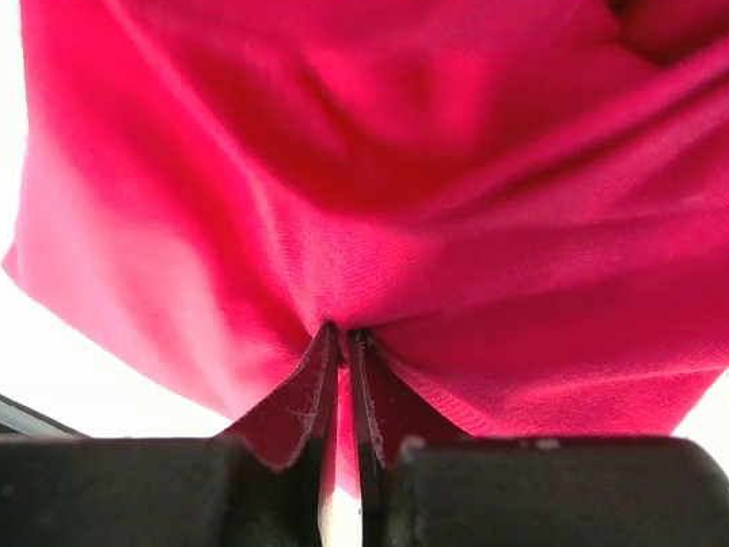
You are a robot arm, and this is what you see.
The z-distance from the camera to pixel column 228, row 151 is 5 in.
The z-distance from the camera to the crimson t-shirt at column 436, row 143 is 4 in.
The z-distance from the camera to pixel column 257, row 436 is 3 in.
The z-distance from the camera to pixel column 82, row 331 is 6 in.
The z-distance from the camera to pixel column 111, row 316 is 6 in.
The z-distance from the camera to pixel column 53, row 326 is 8 in.
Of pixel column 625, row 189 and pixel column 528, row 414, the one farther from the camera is pixel column 528, row 414.
